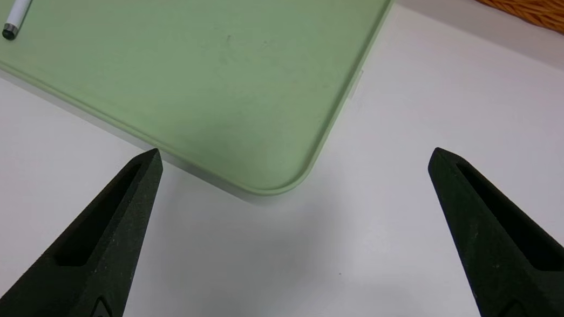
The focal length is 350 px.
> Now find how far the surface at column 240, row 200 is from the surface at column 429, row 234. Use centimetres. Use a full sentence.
Taking depth into account, the surface at column 429, row 234 and the surface at column 240, row 200 are 13.2 cm apart.
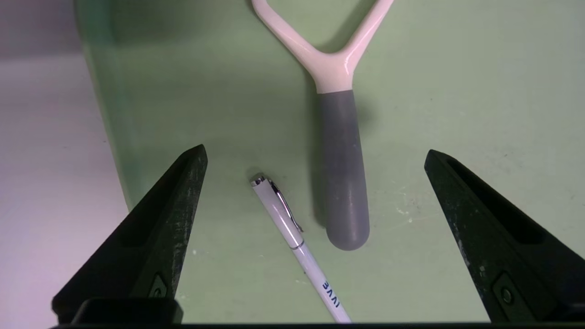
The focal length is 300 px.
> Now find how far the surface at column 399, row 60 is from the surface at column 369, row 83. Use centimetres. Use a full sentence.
Taking depth into account, the surface at column 369, row 83 and the surface at column 399, row 60 are 1.9 cm apart.
